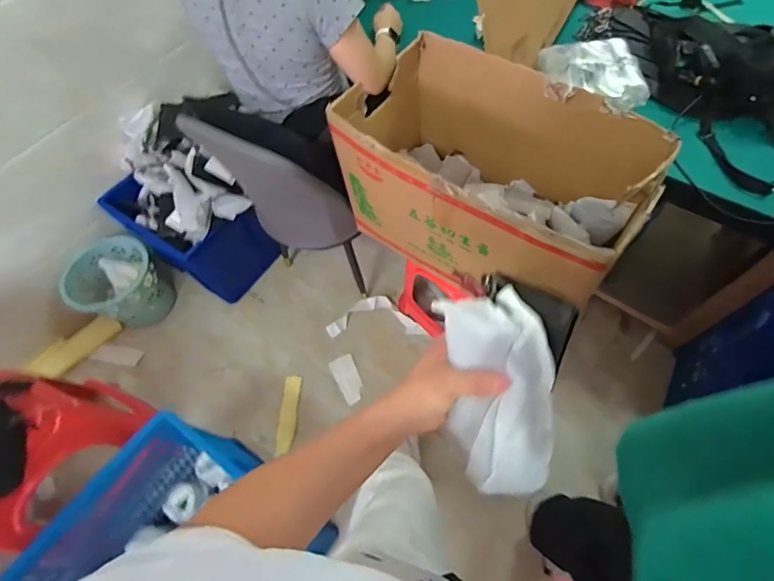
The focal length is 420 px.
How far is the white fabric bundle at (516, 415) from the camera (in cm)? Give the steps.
Edges: (503, 286), (527, 494)
Physical span ≈ 18.8 cm
Span in pixels = √((527 - 503)² + (494 - 286)²) = 209 px
Depth = focal length · physical span / span in pixels = 420 · 18.8 / 209 = 37.8 cm
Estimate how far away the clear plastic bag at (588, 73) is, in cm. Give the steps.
Edges: (542, 50), (649, 97)
Physical span ≈ 29.1 cm
Span in pixels = √((649 - 542)² + (97 - 50)²) = 117 px
Depth = focal length · physical span / span in pixels = 420 · 29.1 / 117 = 104.5 cm
